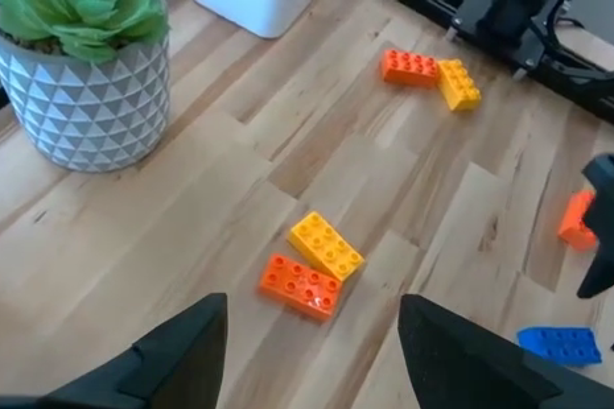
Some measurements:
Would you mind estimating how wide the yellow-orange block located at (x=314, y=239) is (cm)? About 3.5 cm across.
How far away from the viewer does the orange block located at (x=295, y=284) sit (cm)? Approximately 34.9 cm.
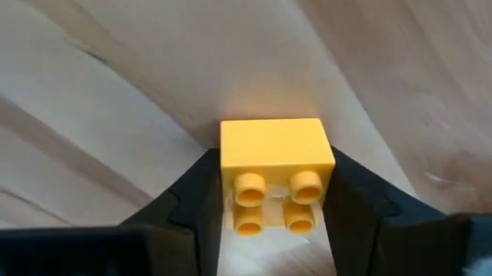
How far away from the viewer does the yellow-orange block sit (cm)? Approximately 9.0 cm.
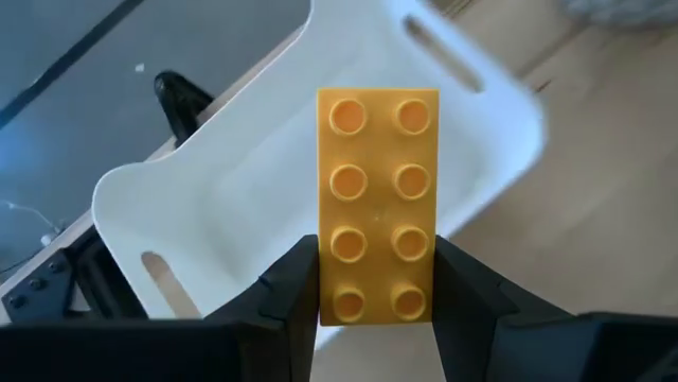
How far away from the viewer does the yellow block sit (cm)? Approximately 8.9 cm.
